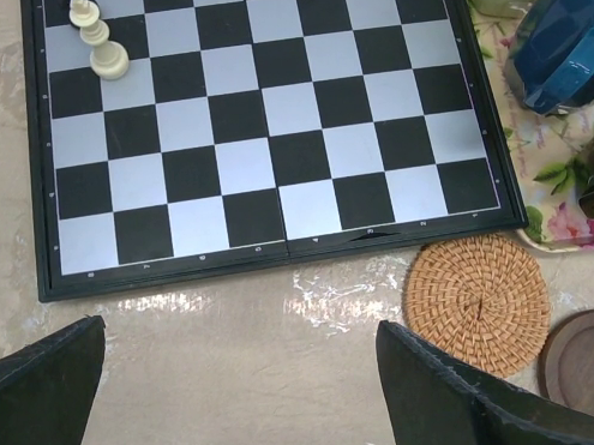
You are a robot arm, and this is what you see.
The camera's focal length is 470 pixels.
the floral tray seen at (544, 145) forward offset from fingertips along the gripper's pointing direction: 0.196 m
the dark brown coaster seen at (592, 355) offset from gripper (L/R): right: 0.221 m
the woven coaster seen at (475, 293) sideways distance from gripper: right: 0.148 m
side shift to align with the chessboard seen at (299, 113): right: 0.032 m
